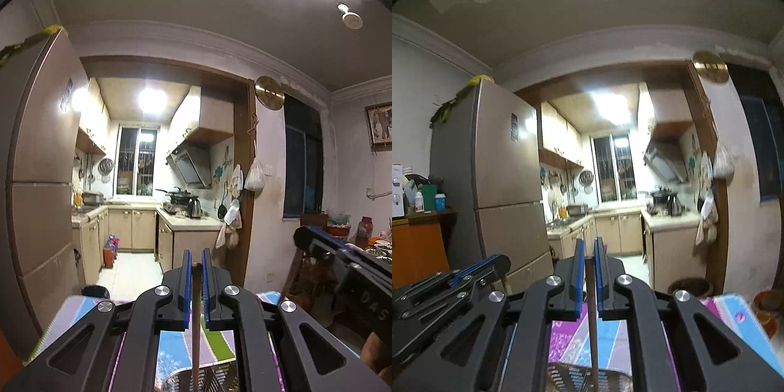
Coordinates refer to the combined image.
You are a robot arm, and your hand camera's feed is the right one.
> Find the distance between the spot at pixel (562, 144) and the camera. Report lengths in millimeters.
Approximately 2400 millimeters
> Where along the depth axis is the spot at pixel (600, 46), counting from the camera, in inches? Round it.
Approximately 48 inches
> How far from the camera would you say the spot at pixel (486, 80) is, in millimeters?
Approximately 755 millimeters
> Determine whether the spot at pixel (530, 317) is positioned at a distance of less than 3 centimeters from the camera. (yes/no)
No
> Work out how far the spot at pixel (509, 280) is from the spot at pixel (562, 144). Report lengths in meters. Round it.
Approximately 1.94 meters
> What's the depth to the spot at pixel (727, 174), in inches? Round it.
Approximately 39 inches
